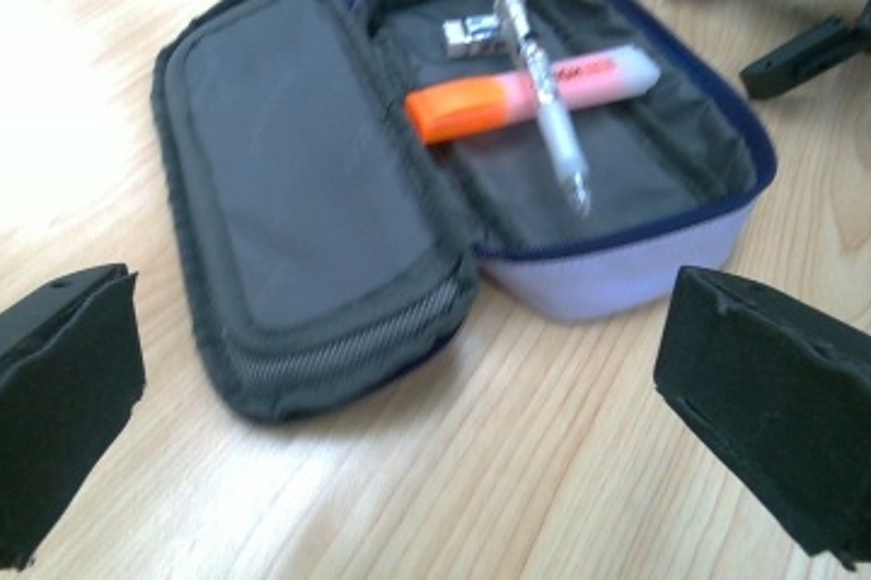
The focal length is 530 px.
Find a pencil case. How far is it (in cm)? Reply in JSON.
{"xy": [349, 223], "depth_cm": 19.5}
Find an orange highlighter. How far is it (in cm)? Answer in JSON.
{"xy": [463, 107], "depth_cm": 22.7}
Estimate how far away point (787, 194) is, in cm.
23.5
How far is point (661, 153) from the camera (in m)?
0.236
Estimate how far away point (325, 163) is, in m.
0.209
